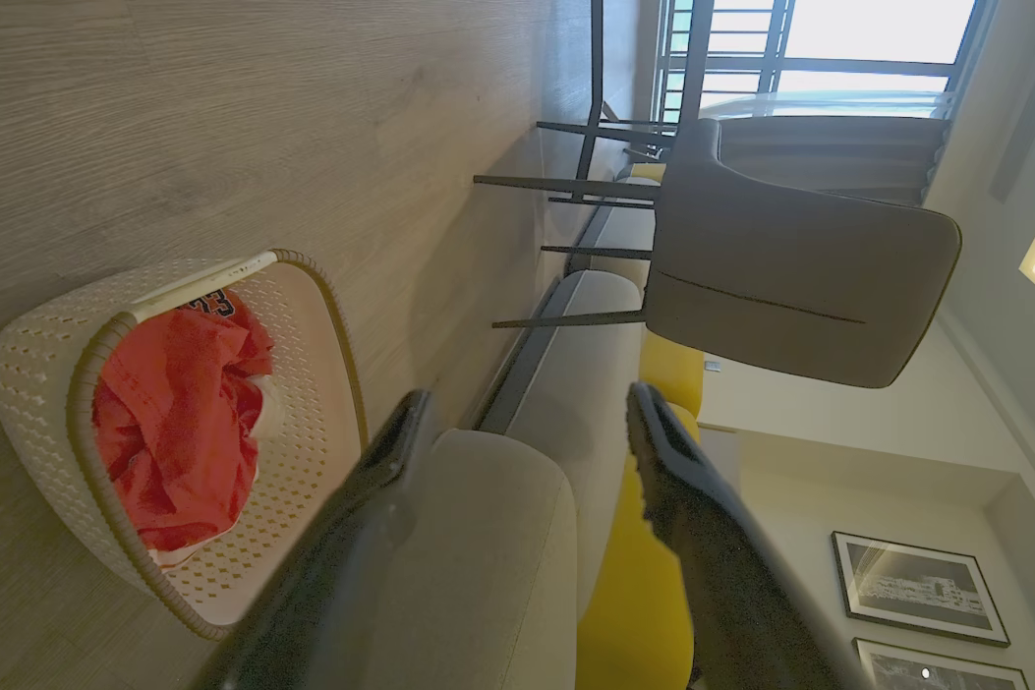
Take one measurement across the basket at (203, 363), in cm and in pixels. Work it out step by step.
Real size: about 24.8 cm
Edge pixels: (75, 535), (288, 250)
Apparent size = sqrt((288 - 75)^2 + (535 - 250)^2) = 356 px
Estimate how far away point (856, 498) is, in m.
2.642
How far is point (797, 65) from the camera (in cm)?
339.1
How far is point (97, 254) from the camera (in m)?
0.380
